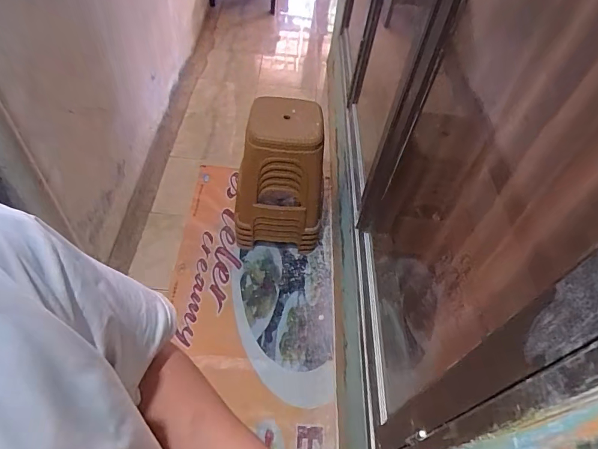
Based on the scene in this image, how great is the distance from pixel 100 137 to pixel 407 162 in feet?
3.394

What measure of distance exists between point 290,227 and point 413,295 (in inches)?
22.55

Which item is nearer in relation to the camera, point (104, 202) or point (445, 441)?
point (445, 441)

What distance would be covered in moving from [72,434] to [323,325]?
1.355 meters

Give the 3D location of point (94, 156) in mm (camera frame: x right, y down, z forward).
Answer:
(-708, -234, 1349)

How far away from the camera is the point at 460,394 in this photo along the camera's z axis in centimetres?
57.1

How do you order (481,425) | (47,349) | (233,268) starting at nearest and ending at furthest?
(47,349), (481,425), (233,268)

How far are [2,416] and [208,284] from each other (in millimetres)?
1413

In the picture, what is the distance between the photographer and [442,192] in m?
1.357

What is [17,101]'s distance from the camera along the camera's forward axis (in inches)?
38.02

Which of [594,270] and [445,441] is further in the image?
[445,441]

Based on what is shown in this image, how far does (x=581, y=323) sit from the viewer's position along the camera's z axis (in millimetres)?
371

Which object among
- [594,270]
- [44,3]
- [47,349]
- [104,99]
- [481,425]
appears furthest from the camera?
[104,99]

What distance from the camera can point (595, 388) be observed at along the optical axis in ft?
1.108

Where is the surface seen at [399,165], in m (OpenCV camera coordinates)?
(0.281, -0.164, 1.088)

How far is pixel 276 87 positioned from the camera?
8.336 ft

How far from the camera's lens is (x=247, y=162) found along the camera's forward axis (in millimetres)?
1396

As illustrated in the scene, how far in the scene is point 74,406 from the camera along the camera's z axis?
0.812ft

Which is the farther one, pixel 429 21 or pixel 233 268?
pixel 233 268

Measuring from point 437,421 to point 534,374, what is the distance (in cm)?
27.2

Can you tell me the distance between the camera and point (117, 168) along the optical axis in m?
1.509

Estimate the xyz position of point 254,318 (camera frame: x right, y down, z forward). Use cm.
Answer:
(-17.2, 36.6, 151.7)

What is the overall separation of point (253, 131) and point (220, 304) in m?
0.692
